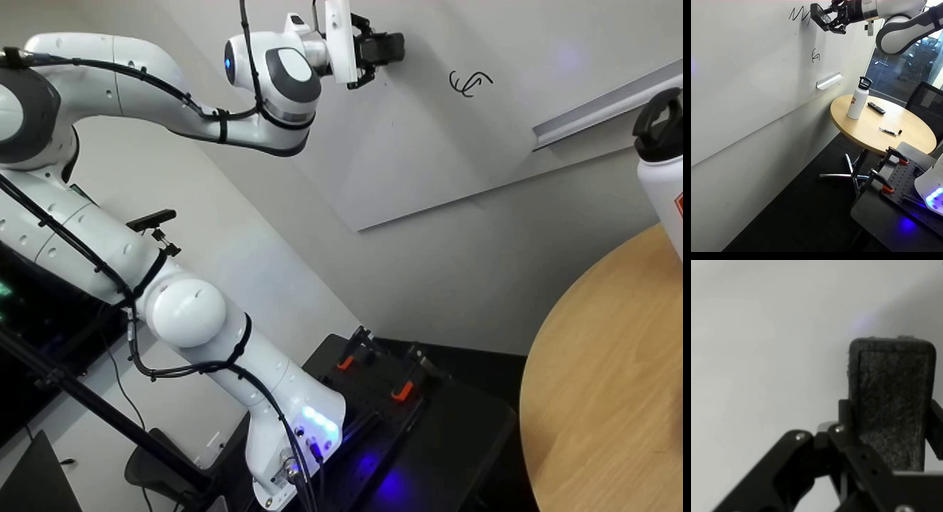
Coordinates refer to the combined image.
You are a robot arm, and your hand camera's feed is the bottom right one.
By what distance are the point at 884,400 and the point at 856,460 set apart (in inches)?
2.37

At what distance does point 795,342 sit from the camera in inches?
9.71

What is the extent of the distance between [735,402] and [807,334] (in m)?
0.10

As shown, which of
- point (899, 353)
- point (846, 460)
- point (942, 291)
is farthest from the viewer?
point (942, 291)

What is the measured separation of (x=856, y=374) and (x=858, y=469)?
6.6 centimetres

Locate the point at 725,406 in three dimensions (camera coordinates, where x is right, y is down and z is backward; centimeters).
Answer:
(-8.9, 2.0, -26.1)

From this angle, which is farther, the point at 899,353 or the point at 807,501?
the point at 807,501

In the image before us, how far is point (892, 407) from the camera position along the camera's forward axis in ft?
0.48

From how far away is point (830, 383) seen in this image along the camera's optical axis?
25.1cm

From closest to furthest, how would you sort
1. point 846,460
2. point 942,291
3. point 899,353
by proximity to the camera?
point 846,460, point 899,353, point 942,291

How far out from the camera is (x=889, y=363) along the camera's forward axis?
13.9cm

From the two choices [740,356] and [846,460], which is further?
[740,356]

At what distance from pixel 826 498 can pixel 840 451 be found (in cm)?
18.3

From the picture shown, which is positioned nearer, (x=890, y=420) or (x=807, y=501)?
(x=890, y=420)

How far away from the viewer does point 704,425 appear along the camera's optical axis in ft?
0.87

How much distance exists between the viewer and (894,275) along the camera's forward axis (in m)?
0.23

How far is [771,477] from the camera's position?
0.09 m

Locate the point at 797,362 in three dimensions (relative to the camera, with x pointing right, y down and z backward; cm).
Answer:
(-1.8, -2.3, -25.0)

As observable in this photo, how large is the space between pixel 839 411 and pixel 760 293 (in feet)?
0.50

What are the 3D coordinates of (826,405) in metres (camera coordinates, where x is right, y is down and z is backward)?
(0.010, 0.020, -0.255)

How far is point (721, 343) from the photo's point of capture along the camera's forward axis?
0.25 meters

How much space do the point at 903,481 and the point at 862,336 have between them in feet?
0.57

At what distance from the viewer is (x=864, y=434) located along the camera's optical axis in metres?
0.15
